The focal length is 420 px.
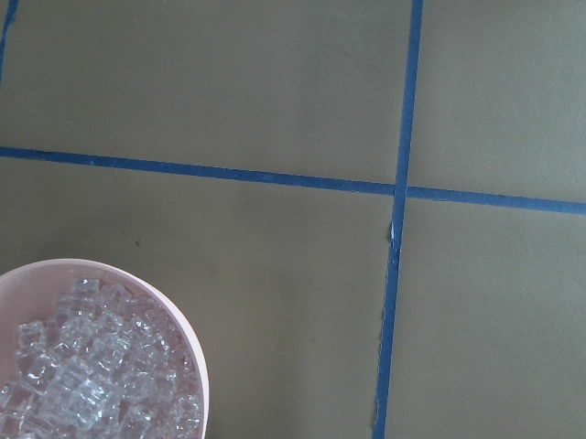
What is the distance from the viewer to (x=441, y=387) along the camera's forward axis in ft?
1.197

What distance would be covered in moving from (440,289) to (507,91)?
194mm

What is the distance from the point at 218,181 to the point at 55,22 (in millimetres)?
237

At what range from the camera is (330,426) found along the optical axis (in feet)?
1.201

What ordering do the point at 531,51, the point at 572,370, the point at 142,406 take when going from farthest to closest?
the point at 531,51, the point at 572,370, the point at 142,406

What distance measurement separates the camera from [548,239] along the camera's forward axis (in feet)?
1.228

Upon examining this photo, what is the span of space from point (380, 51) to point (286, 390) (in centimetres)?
32.3

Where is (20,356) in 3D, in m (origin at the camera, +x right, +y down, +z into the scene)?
(-0.224, 0.113, 0.345)

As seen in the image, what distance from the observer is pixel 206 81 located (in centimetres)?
40.8

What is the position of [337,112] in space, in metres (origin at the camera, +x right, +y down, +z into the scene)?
(0.041, -0.099, 0.398)

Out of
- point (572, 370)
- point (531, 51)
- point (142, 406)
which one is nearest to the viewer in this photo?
point (142, 406)

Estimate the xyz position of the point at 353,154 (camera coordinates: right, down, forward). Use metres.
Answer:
(0.055, -0.059, 0.392)

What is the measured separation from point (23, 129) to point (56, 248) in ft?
0.406

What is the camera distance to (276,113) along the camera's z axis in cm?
40.1

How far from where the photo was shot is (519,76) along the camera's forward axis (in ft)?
1.287

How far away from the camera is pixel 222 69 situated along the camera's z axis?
40.9cm

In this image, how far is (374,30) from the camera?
405 mm

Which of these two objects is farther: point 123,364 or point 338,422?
point 338,422

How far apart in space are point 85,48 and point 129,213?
175 mm

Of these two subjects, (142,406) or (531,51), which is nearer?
(142,406)

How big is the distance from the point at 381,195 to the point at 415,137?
63mm

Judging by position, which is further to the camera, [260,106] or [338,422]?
[260,106]

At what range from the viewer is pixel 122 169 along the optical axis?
40.3 centimetres
